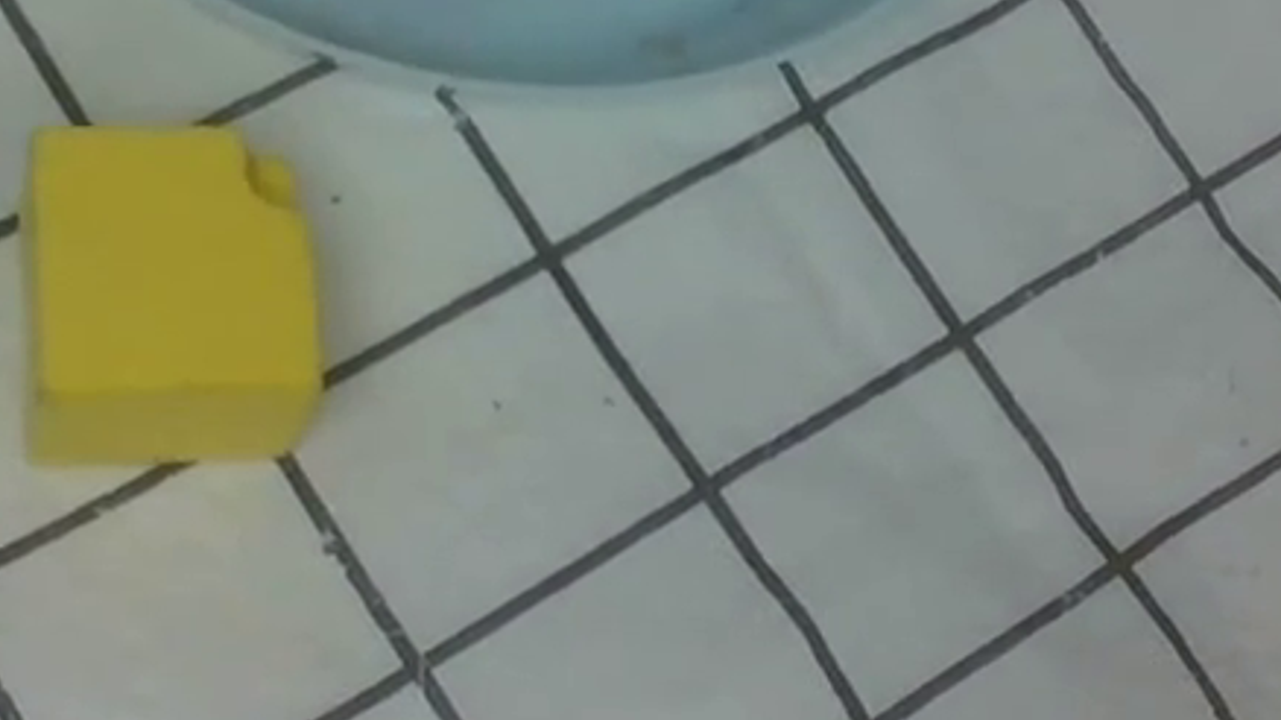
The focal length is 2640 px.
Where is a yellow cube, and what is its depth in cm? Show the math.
Position in the image: (174, 314)
Endpoints: (170, 134), (174, 462)
Size in pixels = sqrt((174 - 170)^2 + (462 - 134)^2) = 328 px
Real size: about 4.3 cm
Distance from the camera = focal length * real size / size in pixels = 2640 * 4.3 / 328 = 34.6 cm
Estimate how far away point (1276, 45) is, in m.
0.417
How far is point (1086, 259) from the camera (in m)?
0.395
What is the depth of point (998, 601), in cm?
37.3
